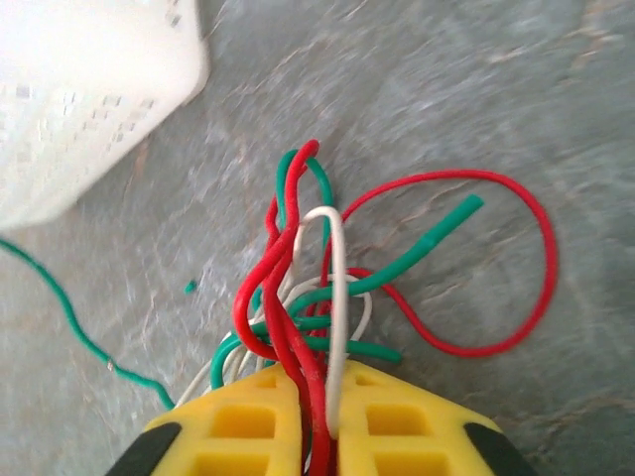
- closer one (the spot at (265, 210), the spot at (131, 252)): the spot at (265, 210)
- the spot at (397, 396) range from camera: 73 millimetres
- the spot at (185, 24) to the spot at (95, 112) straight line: 47 millimetres
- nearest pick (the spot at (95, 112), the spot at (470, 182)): the spot at (470, 182)
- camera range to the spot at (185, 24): 145 millimetres
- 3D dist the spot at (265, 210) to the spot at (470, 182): 71 millimetres
